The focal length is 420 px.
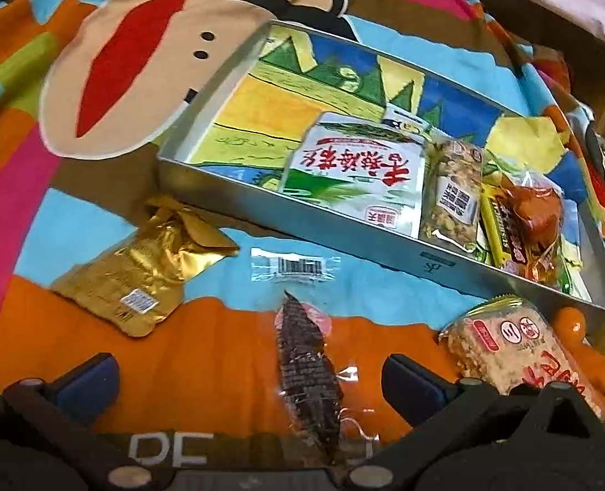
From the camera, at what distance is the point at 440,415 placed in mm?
82

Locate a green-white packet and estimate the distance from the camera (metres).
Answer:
(353,175), 0.285 metres

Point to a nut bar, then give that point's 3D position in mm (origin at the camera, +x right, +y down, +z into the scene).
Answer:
(451, 200), at (106, -32, 277)

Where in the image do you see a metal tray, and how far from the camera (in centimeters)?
(431, 268), 25.6 centimeters

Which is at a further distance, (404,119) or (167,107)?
(404,119)

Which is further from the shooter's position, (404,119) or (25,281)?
(404,119)

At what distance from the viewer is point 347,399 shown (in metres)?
0.183

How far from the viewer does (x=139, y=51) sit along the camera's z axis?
323 millimetres

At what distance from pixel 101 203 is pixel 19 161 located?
6.6cm

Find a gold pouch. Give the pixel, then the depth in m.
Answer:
[143,277], 0.200 m

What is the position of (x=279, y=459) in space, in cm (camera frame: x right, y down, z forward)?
(-0.7, 8.5, 14.8)

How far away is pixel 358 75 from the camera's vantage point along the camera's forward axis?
1.340 feet

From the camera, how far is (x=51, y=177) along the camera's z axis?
217 mm

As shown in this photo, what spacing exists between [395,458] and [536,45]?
732 mm

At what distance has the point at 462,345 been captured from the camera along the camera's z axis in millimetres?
214

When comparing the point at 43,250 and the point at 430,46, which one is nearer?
the point at 43,250

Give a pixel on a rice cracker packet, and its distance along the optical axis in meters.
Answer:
(520, 355), 0.206 meters

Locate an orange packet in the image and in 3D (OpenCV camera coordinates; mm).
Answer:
[526,217], at (175, -23, 287)

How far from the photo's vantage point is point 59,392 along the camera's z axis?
91 mm

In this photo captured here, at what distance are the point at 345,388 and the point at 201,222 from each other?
123mm

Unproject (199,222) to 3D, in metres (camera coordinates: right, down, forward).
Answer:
(-0.059, -0.013, 0.232)

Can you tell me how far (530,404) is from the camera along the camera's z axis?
3.31 inches

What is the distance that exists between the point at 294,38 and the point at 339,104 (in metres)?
0.102
